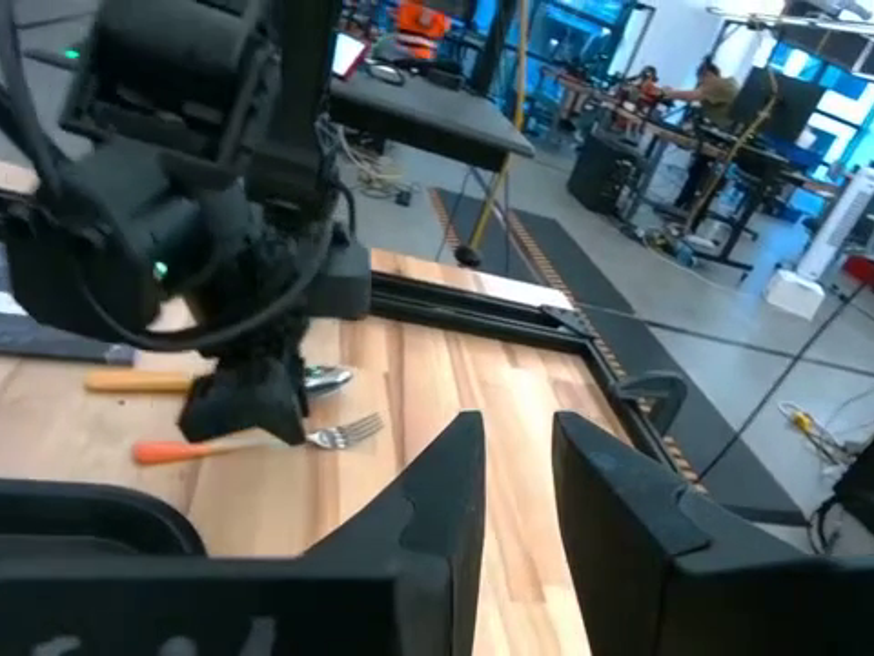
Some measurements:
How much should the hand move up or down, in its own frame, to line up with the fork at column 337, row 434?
down 18.8 cm
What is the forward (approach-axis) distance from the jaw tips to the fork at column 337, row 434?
approximately 31.8 cm
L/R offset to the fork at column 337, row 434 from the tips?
left 11.7 cm
